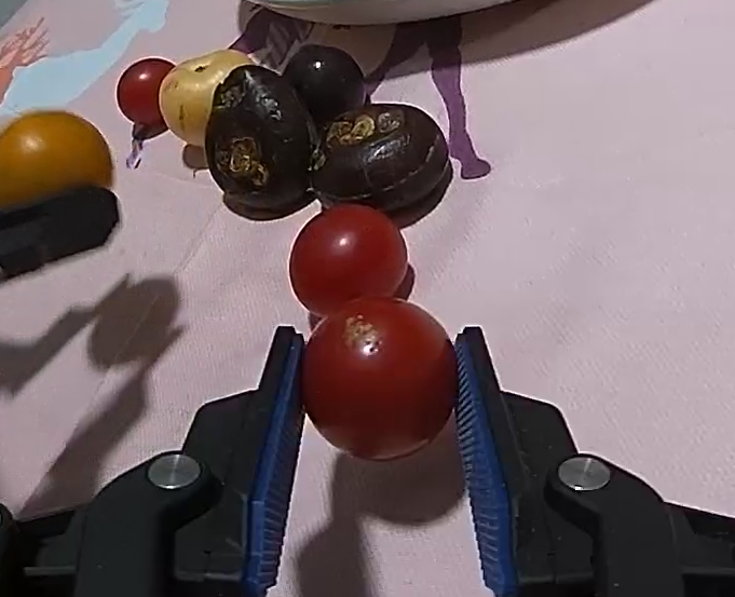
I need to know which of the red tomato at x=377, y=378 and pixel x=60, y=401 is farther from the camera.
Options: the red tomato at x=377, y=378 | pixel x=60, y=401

pixel x=60, y=401

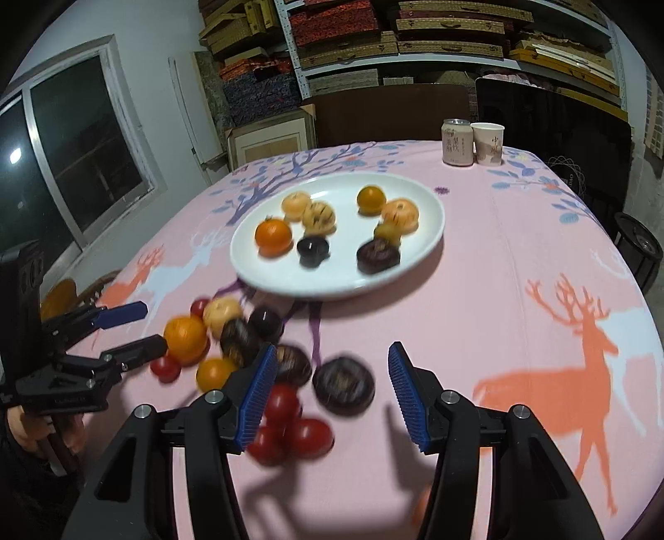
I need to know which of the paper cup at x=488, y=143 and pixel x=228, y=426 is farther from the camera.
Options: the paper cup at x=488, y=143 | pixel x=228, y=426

the paper cup at x=488, y=143

